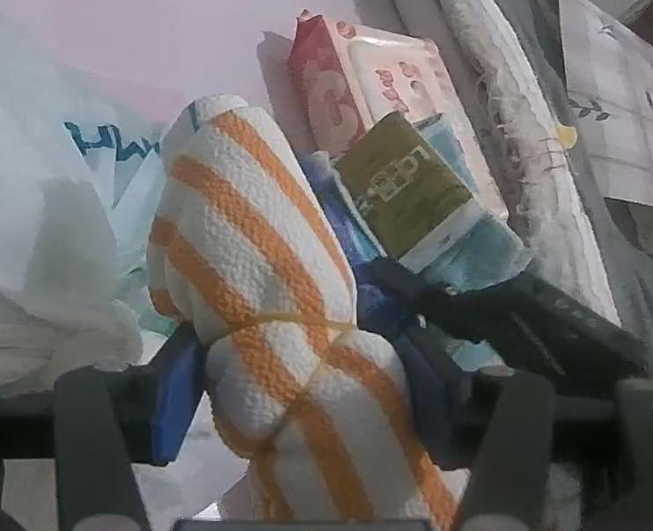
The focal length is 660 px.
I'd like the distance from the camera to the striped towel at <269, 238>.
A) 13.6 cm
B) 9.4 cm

A) 13.6 cm

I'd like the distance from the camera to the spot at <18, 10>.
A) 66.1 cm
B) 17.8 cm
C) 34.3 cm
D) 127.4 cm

C) 34.3 cm

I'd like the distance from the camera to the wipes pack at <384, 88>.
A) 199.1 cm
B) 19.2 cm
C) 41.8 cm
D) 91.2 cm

C) 41.8 cm

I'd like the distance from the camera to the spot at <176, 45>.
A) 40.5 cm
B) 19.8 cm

A) 40.5 cm

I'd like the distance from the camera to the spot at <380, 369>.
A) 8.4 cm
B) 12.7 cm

B) 12.7 cm

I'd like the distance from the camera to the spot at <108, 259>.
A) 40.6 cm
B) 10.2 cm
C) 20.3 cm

C) 20.3 cm

